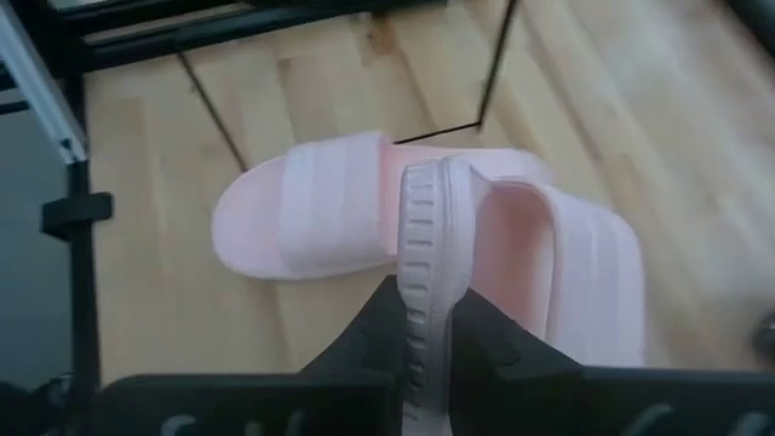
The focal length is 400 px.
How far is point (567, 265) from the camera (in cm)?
12.8
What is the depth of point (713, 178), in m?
0.374
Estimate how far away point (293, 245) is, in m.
0.255
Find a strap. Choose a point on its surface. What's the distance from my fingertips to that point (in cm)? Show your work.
Where the fingertips would meet: at (422, 288), depth ≈ 10.9 cm
Strap: at (329, 241), depth ≈ 24.9 cm
Ahead = object depth − fingertip depth = 24.9 − 10.9 = 14.0 cm
Right of the fingertips ≈ -4.5 cm
Down from the fingertips ≈ -0.6 cm
Total distance = √(ahead² + right² + down²) = √(14.0² + (-4.5)² + (-0.6)²) = 14.7 cm
